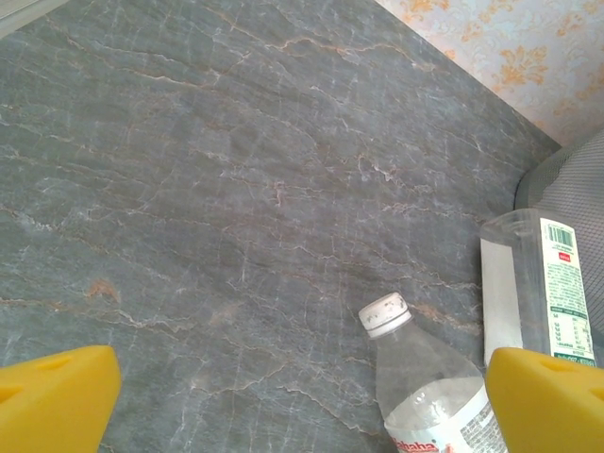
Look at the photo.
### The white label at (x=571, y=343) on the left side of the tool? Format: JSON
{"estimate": false}

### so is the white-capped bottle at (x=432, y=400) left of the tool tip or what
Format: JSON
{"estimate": false}

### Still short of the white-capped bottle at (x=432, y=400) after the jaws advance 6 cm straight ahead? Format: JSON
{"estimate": true}

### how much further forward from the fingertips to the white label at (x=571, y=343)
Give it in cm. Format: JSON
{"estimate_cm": 12.8}

